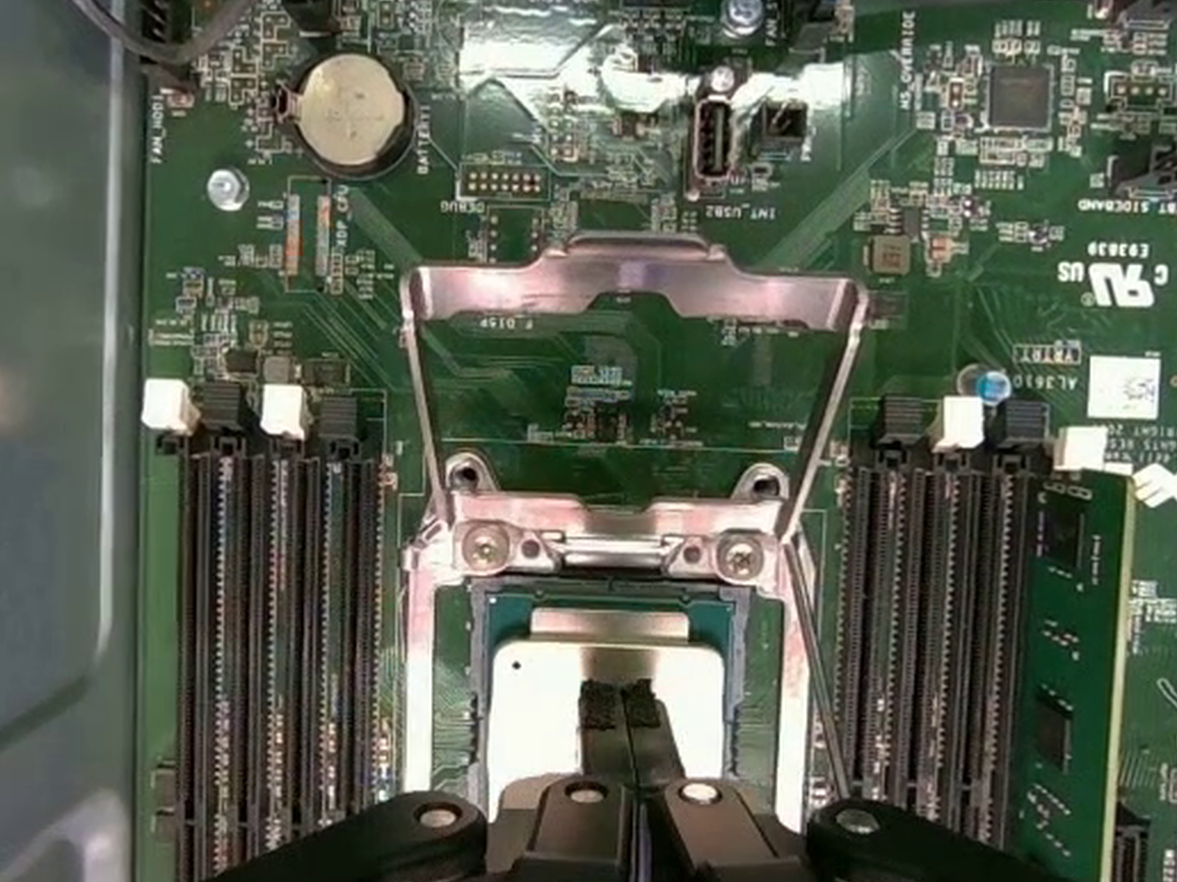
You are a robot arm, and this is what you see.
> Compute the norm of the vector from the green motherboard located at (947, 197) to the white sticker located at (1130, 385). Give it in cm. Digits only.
4.9
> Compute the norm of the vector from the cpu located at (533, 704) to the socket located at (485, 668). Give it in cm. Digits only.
1.2
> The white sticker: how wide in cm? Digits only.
1.3
